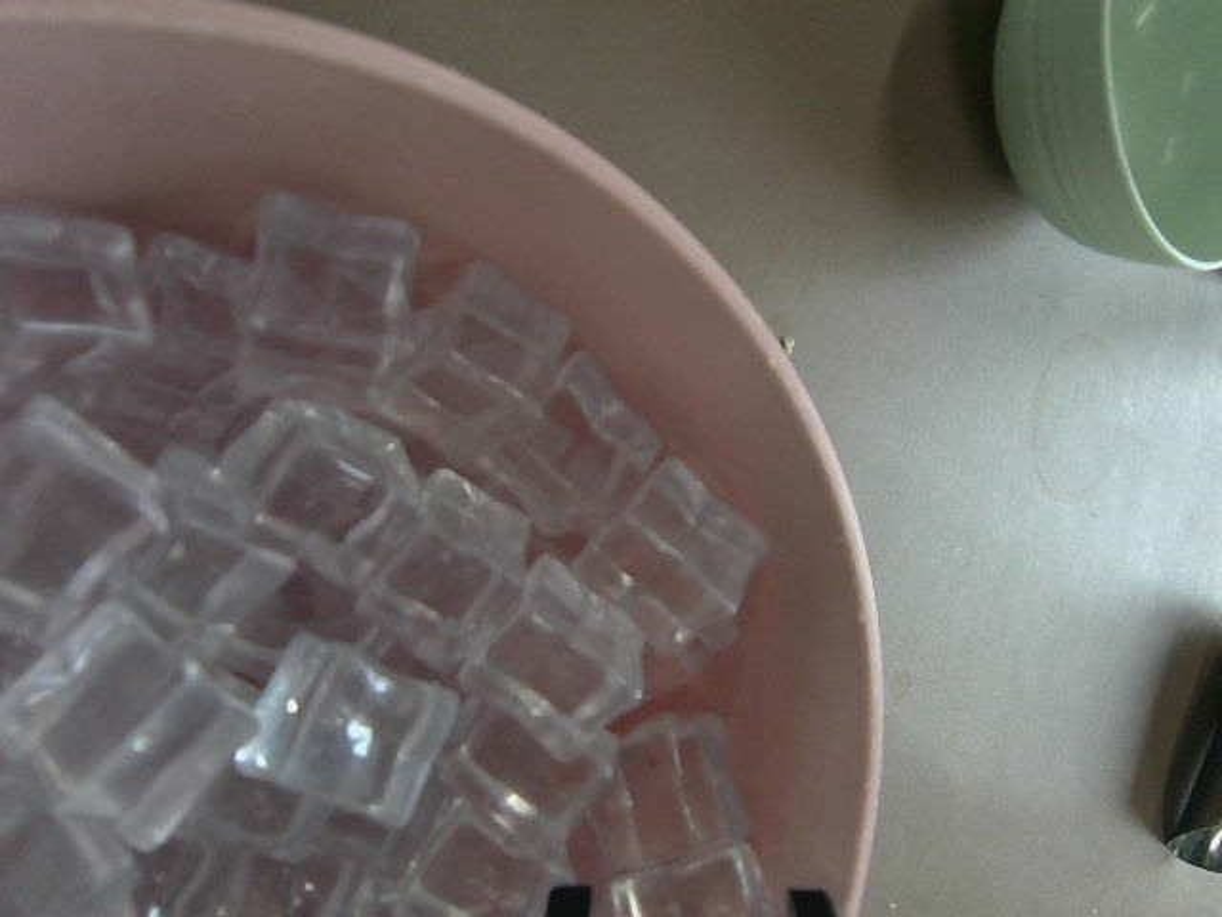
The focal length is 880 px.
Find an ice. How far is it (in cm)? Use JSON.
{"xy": [350, 736], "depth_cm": 14.1}
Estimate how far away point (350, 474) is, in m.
0.136
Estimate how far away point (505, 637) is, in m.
0.150
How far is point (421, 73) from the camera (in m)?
0.096
